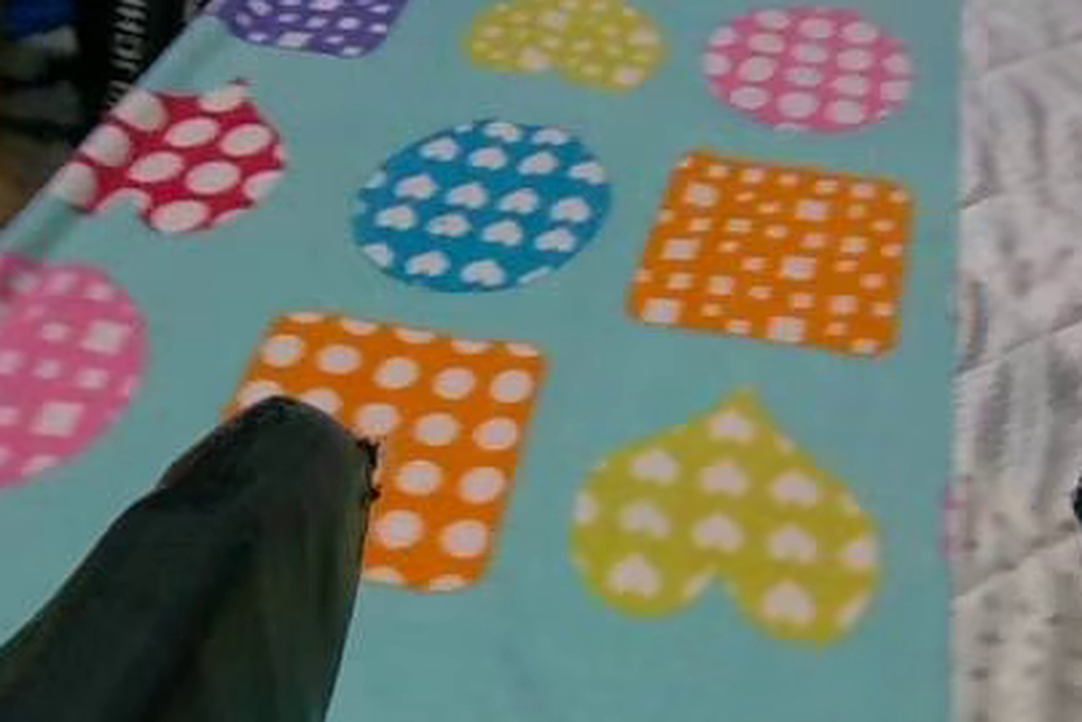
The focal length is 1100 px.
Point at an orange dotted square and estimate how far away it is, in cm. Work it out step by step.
Position in the image: (766, 250)
Opposite edges: (650, 234), (903, 272)
Span in the image = sqrt((903 - 650)^2 + (272 - 234)^2) = 256 px
Actual span: about 13.2 cm
Depth = focal length * actual span / span in the image = 1100 * 13.2 / 256 = 56.7 cm
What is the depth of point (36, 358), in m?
0.506
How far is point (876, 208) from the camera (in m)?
0.599
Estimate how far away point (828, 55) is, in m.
0.688
